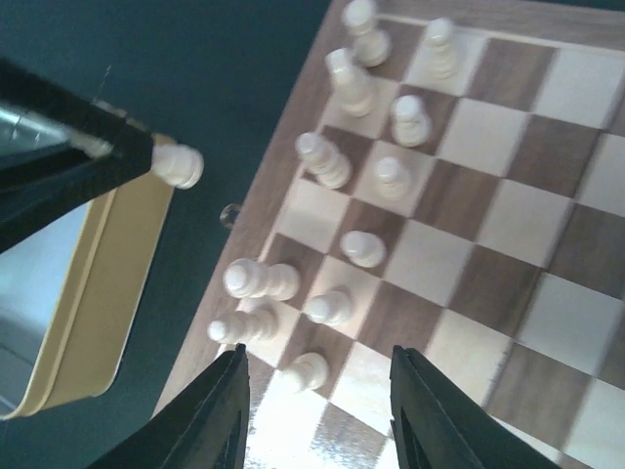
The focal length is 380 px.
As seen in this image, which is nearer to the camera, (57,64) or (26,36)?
(57,64)

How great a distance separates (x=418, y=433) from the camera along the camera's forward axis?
7.1 cm

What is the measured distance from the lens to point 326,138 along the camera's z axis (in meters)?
0.20

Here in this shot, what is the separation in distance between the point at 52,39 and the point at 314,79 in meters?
0.28

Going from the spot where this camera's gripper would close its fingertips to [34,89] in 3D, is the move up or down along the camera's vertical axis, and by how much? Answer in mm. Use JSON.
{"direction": "up", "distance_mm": 73}

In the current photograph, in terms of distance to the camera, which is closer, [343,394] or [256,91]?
[343,394]

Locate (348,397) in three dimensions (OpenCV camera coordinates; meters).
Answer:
(0.018, 0.073, 0.172)

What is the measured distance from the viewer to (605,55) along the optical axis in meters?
0.16

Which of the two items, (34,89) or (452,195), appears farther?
(452,195)

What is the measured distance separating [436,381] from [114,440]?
250 mm

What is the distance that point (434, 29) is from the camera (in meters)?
0.16

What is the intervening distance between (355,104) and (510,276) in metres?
0.10

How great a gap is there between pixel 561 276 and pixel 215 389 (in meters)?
0.14

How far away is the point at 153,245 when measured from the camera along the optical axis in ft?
0.83

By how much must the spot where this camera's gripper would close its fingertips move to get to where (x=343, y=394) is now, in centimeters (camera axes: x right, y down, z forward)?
(1.3, 3.9, 7.8)

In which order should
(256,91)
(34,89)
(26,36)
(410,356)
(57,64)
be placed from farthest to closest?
(26,36) > (57,64) > (256,91) > (34,89) > (410,356)

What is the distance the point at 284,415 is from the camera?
0.594 ft

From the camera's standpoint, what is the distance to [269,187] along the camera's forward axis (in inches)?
8.02

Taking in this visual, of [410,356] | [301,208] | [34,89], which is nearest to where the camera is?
[410,356]

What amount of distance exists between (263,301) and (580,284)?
0.14m

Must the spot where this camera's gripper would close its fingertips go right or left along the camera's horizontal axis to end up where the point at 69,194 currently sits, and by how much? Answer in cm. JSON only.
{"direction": "left", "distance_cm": 7.9}

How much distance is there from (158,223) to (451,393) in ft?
0.74

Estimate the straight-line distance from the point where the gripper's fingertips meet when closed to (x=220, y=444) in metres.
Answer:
0.03

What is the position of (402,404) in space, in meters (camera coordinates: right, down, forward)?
(0.020, 0.036, 0.081)

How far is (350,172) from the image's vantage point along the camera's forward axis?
0.19 m

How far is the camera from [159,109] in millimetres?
273

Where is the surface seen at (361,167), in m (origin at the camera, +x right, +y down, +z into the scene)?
(0.026, -0.033, 0.187)
